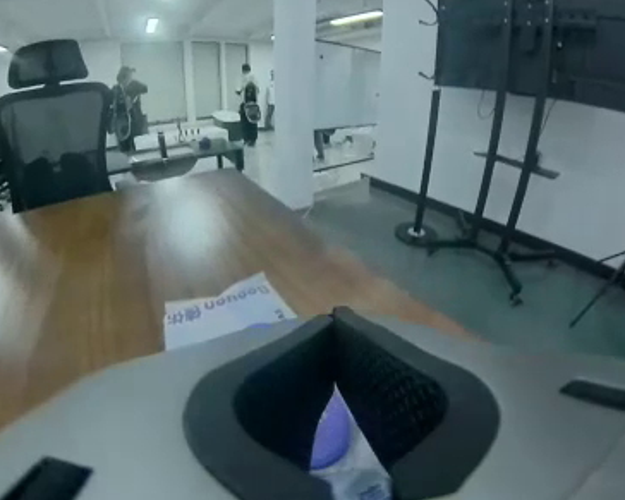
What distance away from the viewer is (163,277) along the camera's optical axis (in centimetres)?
28.4

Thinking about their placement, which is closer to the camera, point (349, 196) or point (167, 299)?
point (167, 299)

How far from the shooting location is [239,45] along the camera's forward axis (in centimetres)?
425.8

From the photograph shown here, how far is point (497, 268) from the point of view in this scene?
1.34 m

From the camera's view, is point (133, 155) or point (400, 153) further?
point (400, 153)

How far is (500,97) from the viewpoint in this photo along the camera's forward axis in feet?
3.15

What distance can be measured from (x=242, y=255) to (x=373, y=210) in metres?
1.88

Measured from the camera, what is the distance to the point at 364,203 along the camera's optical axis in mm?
2189

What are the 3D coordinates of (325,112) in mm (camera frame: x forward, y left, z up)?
(2300, -118, 1345)

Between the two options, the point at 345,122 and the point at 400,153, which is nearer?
the point at 400,153

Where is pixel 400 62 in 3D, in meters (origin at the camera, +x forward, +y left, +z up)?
(1.656, -0.718, 1.487)

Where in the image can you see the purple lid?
(330, 430)

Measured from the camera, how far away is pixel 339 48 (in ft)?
6.57

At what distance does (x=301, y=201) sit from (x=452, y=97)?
139.3cm

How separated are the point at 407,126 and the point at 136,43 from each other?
17.993 feet

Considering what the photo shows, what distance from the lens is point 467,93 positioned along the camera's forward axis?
1.37 m

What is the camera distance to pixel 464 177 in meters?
1.66

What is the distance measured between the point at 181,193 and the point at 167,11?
16.052 feet
